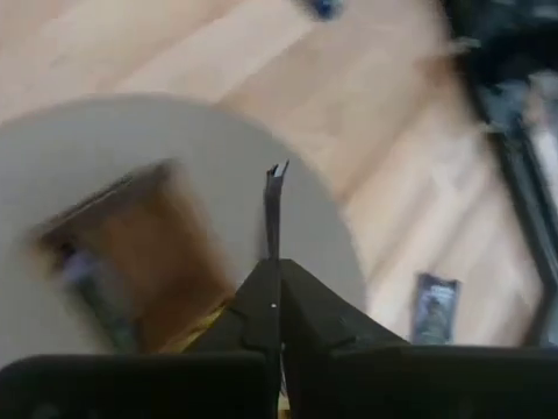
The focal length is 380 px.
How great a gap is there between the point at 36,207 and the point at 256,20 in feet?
0.68

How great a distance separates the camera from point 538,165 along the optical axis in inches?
22.50

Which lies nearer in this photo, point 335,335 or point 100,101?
point 335,335

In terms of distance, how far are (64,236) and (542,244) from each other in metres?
0.64

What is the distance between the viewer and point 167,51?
0.798 ft

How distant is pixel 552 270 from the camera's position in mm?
602

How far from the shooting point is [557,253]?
2.017 feet

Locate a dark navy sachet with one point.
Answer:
(276, 221)

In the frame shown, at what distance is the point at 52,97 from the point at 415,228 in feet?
1.16

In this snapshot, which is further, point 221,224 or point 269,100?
point 269,100

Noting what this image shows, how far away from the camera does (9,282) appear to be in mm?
185

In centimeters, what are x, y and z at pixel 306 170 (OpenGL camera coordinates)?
(2.1, 3.2, -31.6)

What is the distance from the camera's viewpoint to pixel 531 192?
1.847 ft

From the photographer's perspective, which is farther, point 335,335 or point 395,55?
point 395,55

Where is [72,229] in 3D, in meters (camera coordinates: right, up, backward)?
(-0.087, -0.009, -0.151)

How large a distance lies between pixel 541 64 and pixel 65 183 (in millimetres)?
478

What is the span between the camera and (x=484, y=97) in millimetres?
473

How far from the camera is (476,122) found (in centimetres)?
49.3
